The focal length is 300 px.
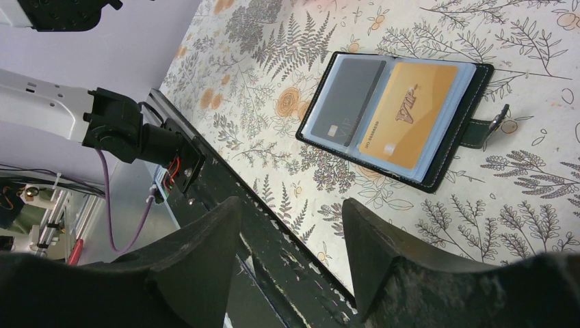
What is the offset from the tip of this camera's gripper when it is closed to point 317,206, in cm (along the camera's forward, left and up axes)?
(14.0, -2.5, -1.9)

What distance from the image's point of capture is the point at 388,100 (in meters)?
0.25

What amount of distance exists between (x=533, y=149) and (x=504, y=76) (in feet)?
0.19

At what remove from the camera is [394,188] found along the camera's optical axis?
0.790ft

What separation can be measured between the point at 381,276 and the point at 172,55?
30.78 inches

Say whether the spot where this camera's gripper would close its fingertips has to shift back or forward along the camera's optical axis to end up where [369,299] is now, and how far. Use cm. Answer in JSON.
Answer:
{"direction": "back", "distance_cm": 5.3}

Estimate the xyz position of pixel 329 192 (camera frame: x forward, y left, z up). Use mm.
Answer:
(284, -35, -24)

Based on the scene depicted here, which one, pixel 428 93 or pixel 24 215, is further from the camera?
pixel 24 215

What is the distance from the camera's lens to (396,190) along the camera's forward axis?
9.41 inches

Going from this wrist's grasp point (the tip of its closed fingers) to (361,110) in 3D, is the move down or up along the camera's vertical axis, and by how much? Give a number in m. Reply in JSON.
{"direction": "up", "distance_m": 0.071}

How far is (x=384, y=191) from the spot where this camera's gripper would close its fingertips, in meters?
0.12

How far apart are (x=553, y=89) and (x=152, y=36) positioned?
74.9cm

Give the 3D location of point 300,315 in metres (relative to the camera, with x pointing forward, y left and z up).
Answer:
(0.269, -0.007, -0.135)

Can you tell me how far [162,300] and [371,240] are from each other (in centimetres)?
6.2

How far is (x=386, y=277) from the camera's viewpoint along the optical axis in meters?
0.08

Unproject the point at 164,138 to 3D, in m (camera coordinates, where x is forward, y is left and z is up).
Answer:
(0.488, 0.213, 0.048)

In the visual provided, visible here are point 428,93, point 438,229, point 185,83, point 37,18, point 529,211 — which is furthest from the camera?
point 185,83

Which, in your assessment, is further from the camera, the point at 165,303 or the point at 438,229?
the point at 438,229

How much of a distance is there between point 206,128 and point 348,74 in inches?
11.06

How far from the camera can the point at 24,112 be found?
1.210ft

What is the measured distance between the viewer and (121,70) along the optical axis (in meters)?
0.68

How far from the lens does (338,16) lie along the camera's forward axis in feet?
1.12

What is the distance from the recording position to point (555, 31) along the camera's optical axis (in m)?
0.19

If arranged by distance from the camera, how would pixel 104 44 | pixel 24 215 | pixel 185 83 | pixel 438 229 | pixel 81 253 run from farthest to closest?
pixel 24 215 > pixel 81 253 > pixel 104 44 > pixel 185 83 > pixel 438 229

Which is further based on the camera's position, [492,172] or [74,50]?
[74,50]

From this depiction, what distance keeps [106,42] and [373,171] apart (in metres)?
0.68

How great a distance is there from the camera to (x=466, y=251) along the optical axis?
19.5 cm
